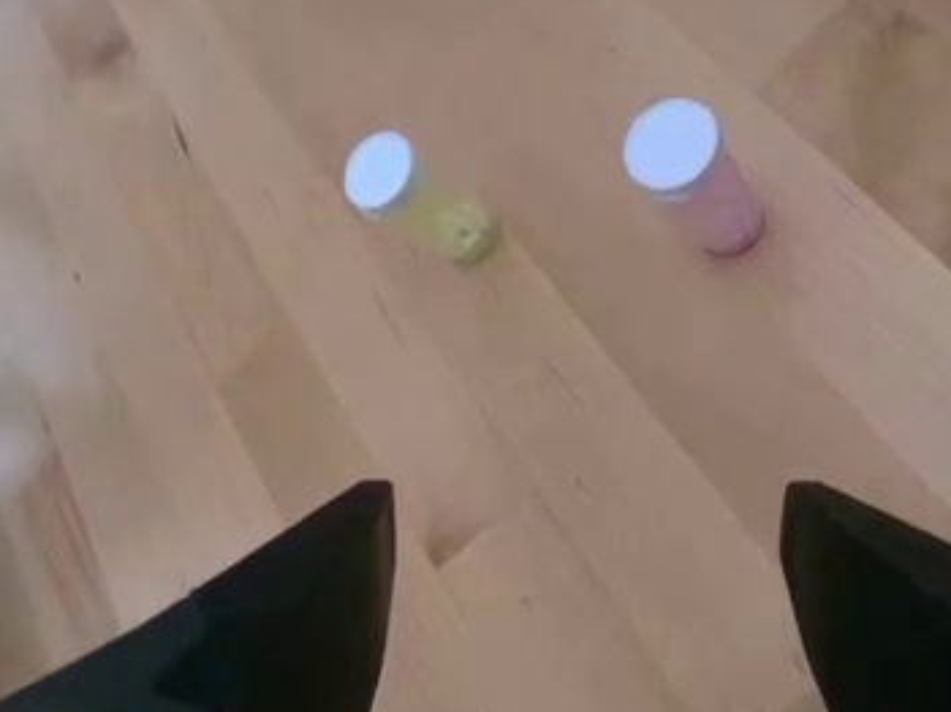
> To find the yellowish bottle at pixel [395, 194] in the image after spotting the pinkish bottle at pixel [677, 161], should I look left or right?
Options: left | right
left
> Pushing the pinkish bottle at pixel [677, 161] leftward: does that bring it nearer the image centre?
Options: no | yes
yes
